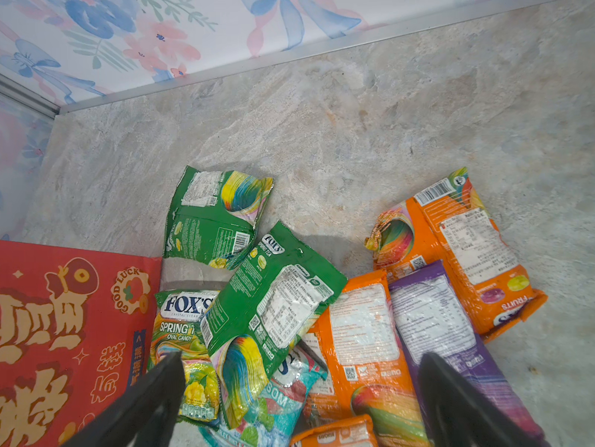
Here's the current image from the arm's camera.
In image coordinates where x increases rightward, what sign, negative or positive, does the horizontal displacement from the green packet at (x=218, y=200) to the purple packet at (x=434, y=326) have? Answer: positive
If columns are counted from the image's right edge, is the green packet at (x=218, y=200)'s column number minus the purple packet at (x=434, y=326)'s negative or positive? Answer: positive
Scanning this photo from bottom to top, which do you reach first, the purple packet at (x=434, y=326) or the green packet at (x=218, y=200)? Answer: the purple packet
